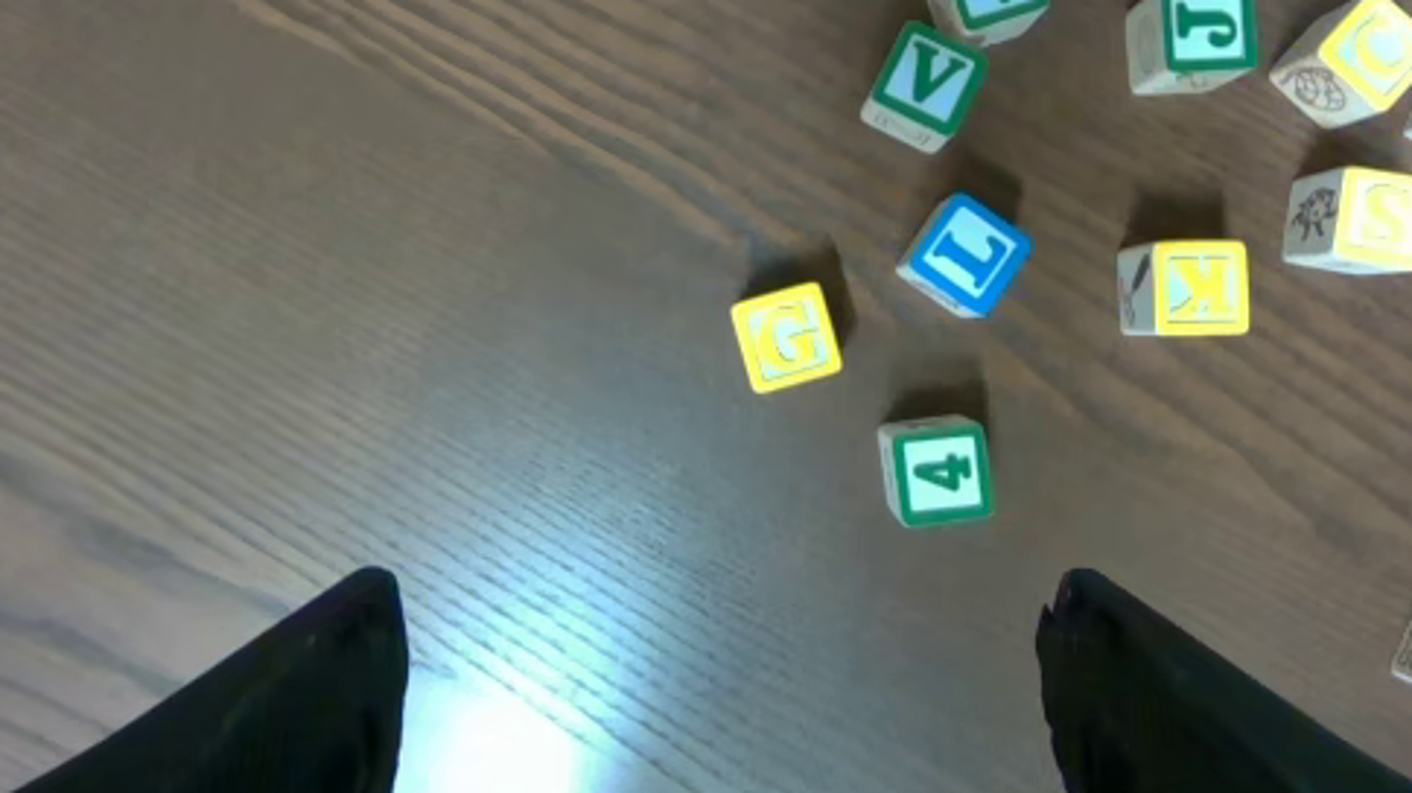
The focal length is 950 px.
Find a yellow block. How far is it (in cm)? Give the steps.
Pixel: (1381, 51)
Opposite edges: (1350, 82), (1409, 17)
Size in pixels = √((1409 - 1350)² + (82 - 17)²) = 88 px
True size ≈ 2.9 cm
Distance from the camera = focal length · true size / size in pixels = 950 · 2.9 / 88 = 31.3 cm
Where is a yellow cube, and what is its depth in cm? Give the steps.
Pixel: (783, 322)
Opposite edges: (774, 292), (800, 384)
Size in pixels = √((800 - 774)² + (384 - 292)²) = 96 px
True size ≈ 3.1 cm
Distance from the camera = focal length · true size / size in pixels = 950 · 3.1 / 96 = 30.7 cm
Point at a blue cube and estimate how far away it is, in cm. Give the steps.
Pixel: (972, 249)
Opposite edges: (922, 228), (1007, 285)
Size in pixels = √((1007 - 922)² + (285 - 228)²) = 102 px
True size ≈ 3.3 cm
Distance from the camera = focal length · true size / size in pixels = 950 · 3.3 / 102 = 30.7 cm
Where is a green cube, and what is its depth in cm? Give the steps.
Pixel: (932, 450)
Opposite edges: (886, 478), (990, 465)
Size in pixels = √((990 - 886)² + (478 - 465)²) = 105 px
True size ≈ 3.3 cm
Distance from the camera = focal length · true size / size in pixels = 950 · 3.3 / 105 = 29.9 cm
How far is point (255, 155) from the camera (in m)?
0.347
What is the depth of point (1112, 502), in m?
0.332
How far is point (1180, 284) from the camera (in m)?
0.304
